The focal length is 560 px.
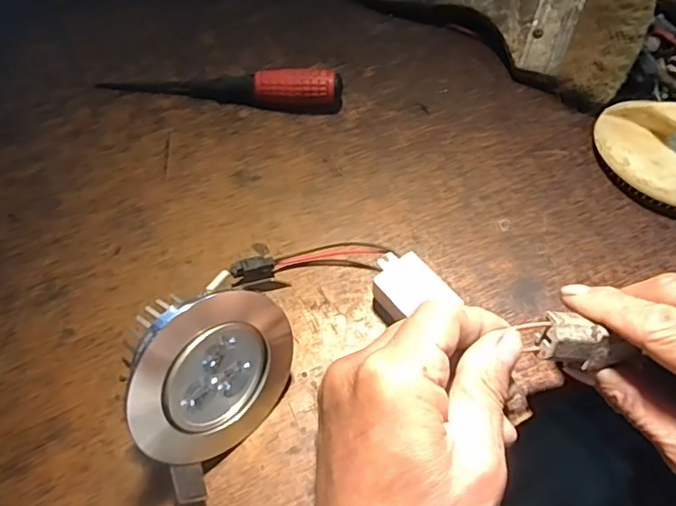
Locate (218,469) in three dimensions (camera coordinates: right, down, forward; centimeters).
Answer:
(-5.9, 10.6, 27.2)

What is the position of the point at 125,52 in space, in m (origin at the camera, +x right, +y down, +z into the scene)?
(-0.156, -0.147, 0.407)

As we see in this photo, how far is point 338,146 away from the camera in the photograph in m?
0.368

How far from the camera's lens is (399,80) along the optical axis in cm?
39.8

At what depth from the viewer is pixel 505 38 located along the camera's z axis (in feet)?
1.292

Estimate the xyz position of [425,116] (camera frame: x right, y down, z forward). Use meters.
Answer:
(0.060, -0.094, 0.382)

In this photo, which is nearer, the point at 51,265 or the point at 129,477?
the point at 129,477

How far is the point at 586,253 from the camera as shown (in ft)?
1.084

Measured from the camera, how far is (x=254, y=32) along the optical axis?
420 mm

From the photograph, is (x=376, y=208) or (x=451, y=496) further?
(x=376, y=208)

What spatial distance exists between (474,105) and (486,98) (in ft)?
0.037

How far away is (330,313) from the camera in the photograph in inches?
12.23

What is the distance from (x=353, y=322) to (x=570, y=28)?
249 millimetres

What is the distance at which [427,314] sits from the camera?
0.774ft

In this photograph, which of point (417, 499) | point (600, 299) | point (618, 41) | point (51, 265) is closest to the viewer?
point (417, 499)

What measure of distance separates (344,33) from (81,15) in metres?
0.202

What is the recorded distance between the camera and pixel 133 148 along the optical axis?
367 millimetres

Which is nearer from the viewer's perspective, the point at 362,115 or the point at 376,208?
the point at 376,208

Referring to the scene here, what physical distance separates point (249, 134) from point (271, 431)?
196 mm

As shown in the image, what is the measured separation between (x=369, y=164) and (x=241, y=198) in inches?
3.34

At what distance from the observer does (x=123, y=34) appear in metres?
0.416

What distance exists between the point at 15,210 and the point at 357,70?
9.67 inches

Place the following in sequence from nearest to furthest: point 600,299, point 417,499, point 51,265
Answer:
point 417,499 < point 600,299 < point 51,265
